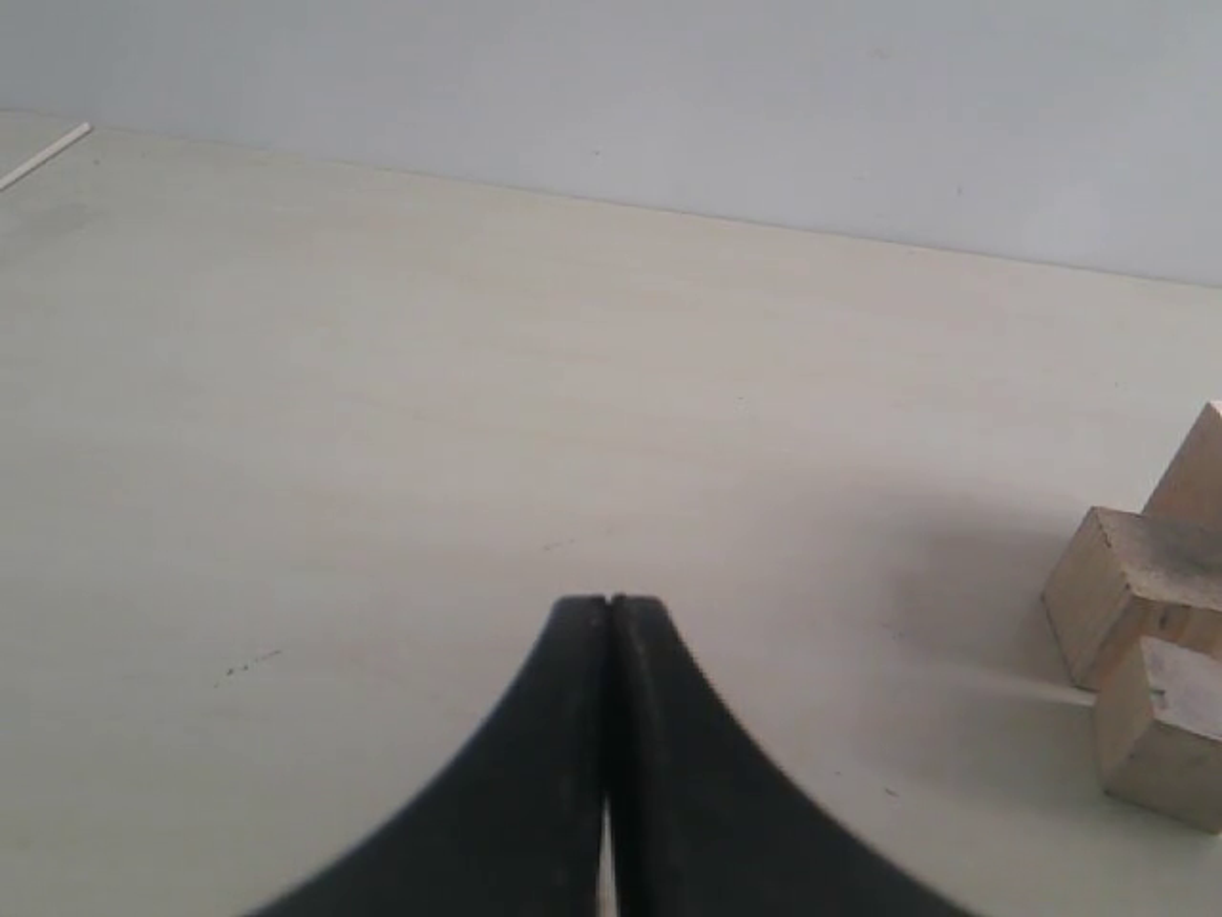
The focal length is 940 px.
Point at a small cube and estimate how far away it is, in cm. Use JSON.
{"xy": [1159, 702], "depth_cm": 30.1}
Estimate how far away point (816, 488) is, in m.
0.436
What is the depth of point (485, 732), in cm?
8.4
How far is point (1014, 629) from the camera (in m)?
0.377
